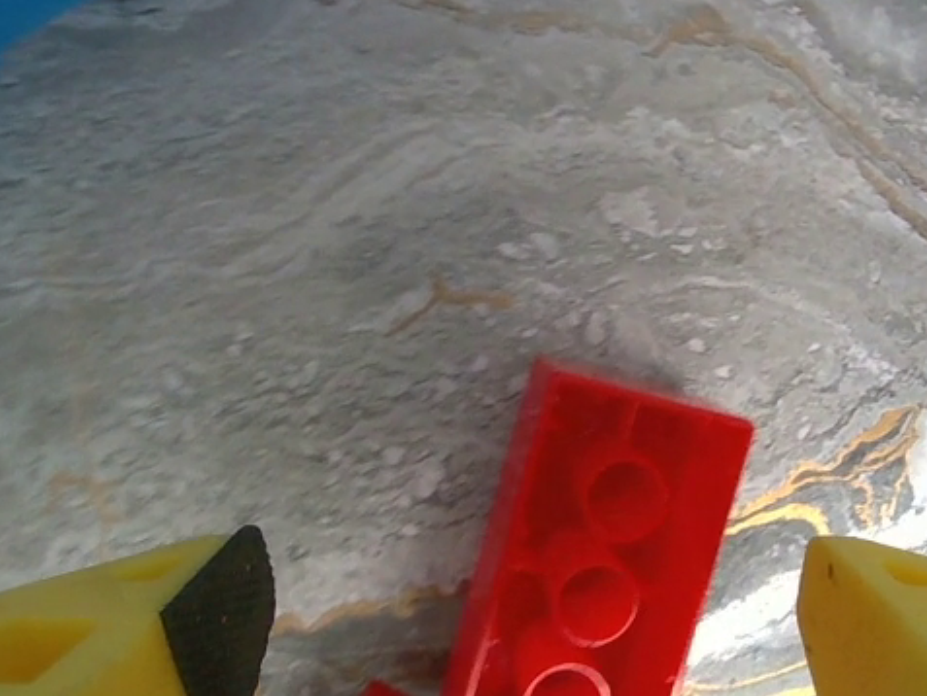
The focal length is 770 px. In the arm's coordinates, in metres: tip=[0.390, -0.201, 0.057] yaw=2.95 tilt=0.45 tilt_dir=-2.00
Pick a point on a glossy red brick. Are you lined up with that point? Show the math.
Glossy red brick: pixel (597, 593)
Going straight down, the gripper lands at: (512, 521)
Error right in the image ≈ 0.012 m
Error up in the image ≈ -0.010 m
Image right, in the arm's axes = (cos(yaw), sin(yaw)) = (cos(2.95), sin(2.95)) = (-0.982, 0.190)
Image up, in the arm's axes = (-sin(yaw), cos(yaw)) = (-0.190, -0.982)
Move = error right × image right + error up × image up = 0.012 × (-0.982, 0.190) + (-0.010) × (-0.190, -0.982) = (-0.010, 0.012) m
Goal = tip + move = (0.390, -0.201) + (-0.010, 0.012) = (0.380, -0.189) m
Distance to move = √((-0.010)² + 0.012²) = 0.016 m
Lined up (within 0.02 m)? 0.016 < 0.02, so yes
